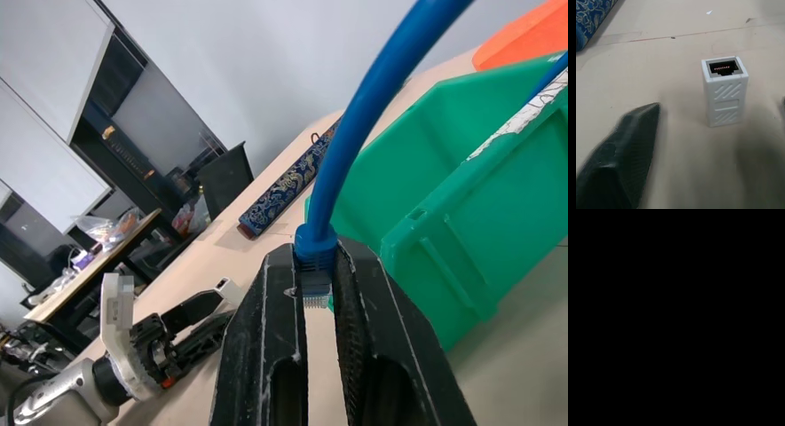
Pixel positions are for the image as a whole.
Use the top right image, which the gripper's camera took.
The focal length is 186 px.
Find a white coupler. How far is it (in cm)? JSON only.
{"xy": [724, 91], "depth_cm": 9.0}
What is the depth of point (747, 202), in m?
0.075
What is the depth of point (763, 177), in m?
0.082
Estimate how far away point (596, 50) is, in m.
0.163
